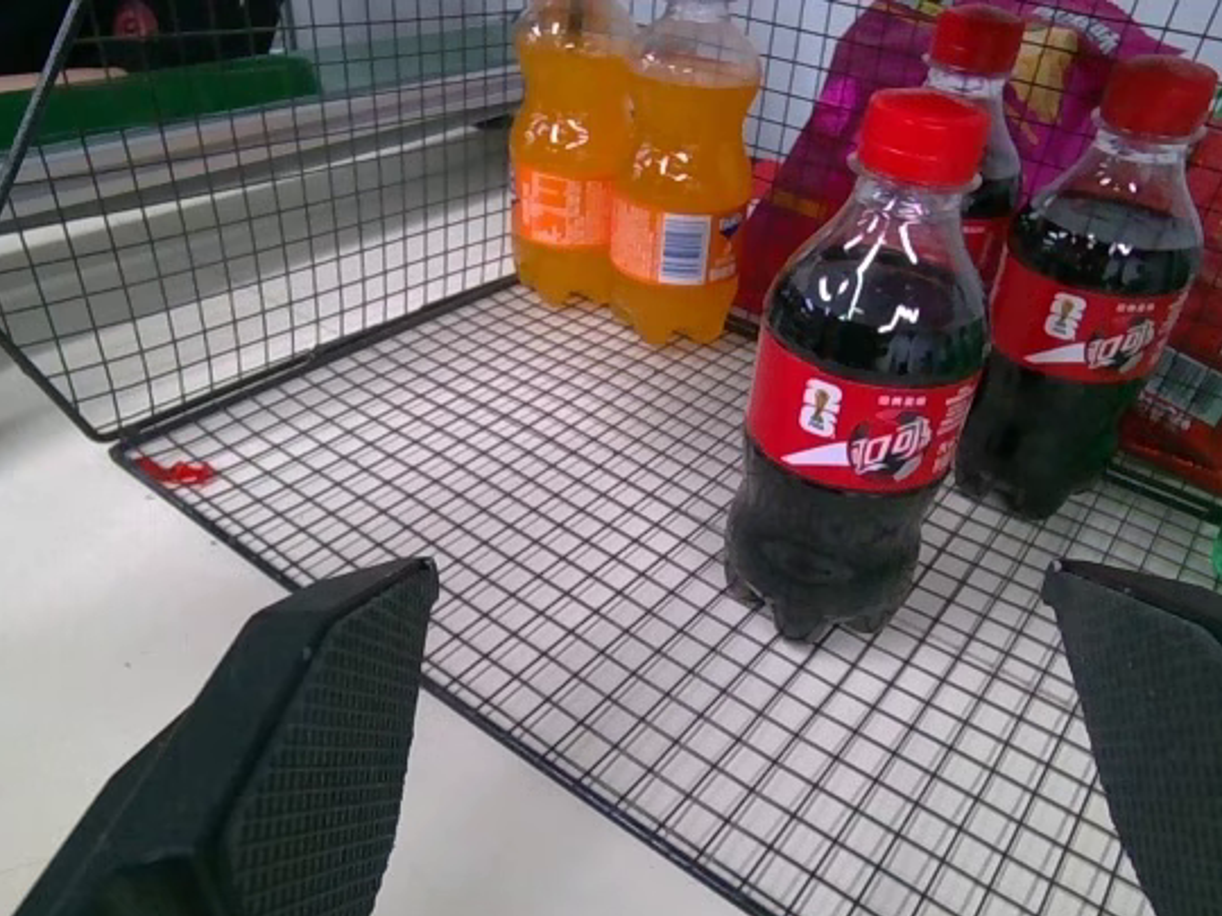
How wide should I open the fingers to get around the cola bottle, in millimetres? Tell me briefly.
The real-world width of the cola bottle is close to 58 millimetres.
Need the cola bottle's length. Report lengths in millimetres. Tell me briefly.
From one end to the other, the cola bottle is roughly 155 millimetres.
